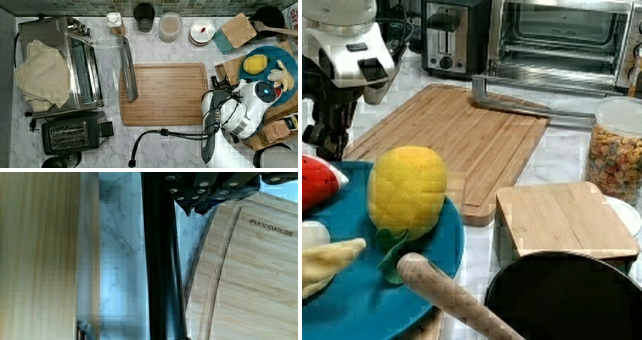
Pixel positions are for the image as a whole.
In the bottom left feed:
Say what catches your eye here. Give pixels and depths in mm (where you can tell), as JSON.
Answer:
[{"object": "handle", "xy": [162, 277]}, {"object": "cutting board", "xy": [253, 283], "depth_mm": 201}]

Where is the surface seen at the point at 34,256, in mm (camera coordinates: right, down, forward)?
(-40, 1, 74)

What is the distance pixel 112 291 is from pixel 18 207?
0.131 meters

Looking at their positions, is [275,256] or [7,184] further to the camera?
[275,256]

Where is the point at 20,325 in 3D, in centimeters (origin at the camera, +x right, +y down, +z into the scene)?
(-4.1, 2.3, 6.8)

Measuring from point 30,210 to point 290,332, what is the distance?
0.222m

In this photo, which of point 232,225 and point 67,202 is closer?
point 67,202

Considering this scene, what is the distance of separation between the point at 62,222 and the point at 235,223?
18.3 cm

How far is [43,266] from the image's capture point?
2.89 inches

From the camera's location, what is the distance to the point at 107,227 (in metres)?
0.212

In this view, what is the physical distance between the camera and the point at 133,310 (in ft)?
0.642

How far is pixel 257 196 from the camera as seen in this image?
233 mm

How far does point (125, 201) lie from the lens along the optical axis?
0.222 m

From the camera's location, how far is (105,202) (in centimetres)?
21.9

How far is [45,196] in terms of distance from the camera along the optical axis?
0.261 feet

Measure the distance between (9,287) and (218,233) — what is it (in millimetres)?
182

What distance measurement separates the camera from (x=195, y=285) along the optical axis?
0.191 metres
